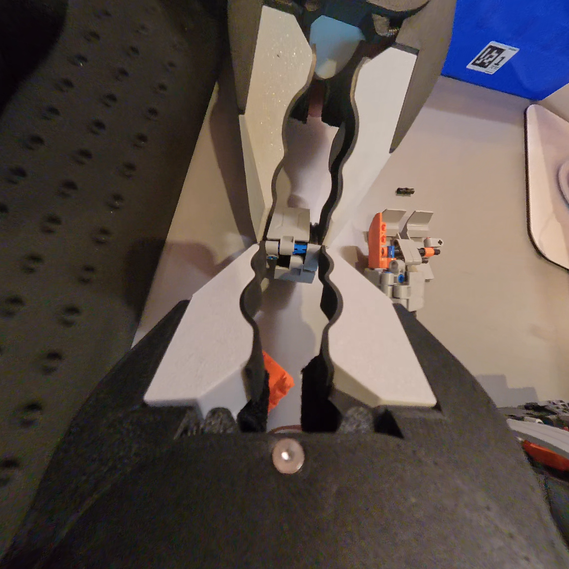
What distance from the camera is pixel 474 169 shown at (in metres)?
0.272

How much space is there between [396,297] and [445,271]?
0.105 meters

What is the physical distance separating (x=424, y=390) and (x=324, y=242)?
0.100m

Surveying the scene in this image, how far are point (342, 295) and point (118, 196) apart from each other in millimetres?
140

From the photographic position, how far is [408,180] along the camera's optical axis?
244mm

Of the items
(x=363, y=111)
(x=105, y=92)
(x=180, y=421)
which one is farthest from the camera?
(x=105, y=92)

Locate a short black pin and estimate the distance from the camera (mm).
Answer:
[406,190], 233 mm

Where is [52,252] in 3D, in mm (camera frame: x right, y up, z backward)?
(-117, 17, -139)

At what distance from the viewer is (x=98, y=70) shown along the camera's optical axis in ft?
0.542

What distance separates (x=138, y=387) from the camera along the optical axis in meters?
0.067

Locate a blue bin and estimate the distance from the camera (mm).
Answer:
(525, 14), 226 mm

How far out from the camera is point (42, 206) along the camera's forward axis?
0.142m

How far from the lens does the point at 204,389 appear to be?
0.067 m

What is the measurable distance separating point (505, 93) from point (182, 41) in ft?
1.263

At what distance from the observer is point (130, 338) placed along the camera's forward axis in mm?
152

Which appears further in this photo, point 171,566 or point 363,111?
point 363,111

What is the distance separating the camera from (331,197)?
14.6cm

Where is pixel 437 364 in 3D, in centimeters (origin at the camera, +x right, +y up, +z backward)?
(4.1, -2.1, -7.2)

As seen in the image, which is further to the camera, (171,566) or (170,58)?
(170,58)

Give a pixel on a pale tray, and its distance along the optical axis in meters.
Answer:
(556, 194), 0.296 meters
